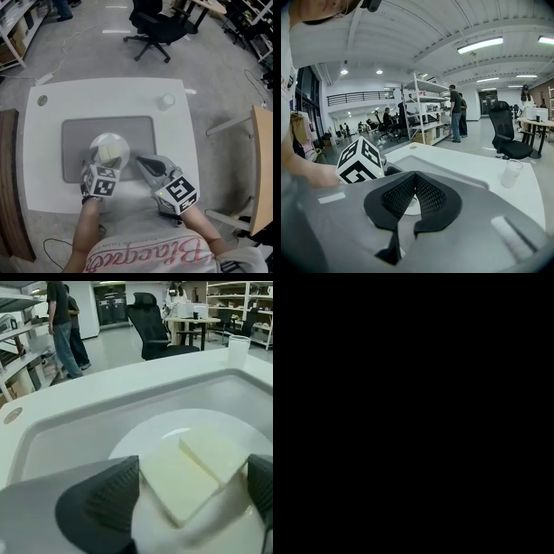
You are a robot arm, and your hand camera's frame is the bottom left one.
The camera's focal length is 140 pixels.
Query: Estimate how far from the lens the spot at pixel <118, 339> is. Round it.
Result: 3.6 m
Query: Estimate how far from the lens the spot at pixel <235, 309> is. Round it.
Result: 1.9 m
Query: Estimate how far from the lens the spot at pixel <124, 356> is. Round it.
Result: 2.4 m
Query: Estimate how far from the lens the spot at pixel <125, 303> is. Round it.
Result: 4.1 m
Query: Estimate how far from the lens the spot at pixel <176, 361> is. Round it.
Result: 0.3 m
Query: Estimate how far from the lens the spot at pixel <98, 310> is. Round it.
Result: 4.5 m
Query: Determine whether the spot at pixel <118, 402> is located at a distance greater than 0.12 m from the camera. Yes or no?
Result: Yes
